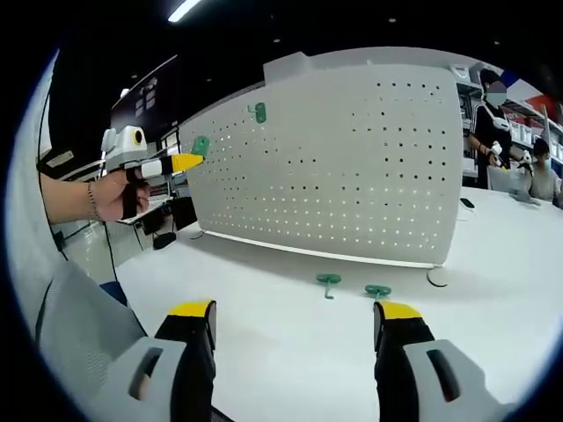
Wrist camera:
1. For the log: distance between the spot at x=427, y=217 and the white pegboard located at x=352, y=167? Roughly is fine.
163mm
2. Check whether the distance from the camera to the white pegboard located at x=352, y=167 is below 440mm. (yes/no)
yes
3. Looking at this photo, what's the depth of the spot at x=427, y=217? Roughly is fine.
266mm
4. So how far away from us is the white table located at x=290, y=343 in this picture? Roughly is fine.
210mm
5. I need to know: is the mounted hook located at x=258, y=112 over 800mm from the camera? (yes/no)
no
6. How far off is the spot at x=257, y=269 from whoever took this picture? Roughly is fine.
387mm
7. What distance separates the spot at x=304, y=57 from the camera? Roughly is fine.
2110mm
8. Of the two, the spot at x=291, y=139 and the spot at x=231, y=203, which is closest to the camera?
the spot at x=291, y=139
